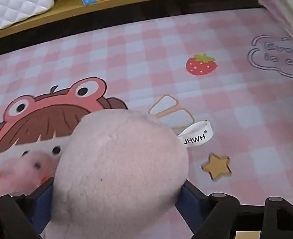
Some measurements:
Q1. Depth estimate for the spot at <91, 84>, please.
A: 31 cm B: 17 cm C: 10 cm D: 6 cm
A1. A

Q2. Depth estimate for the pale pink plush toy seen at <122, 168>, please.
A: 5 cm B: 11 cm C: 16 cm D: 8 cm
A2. B

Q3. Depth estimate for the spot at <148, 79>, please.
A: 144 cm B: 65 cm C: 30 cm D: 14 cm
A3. C

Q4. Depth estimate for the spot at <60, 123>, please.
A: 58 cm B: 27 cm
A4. B

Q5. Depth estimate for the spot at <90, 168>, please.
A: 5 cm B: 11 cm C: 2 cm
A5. B

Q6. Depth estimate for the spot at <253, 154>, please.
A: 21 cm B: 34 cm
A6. A

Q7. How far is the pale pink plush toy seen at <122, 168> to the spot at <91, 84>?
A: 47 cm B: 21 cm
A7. B

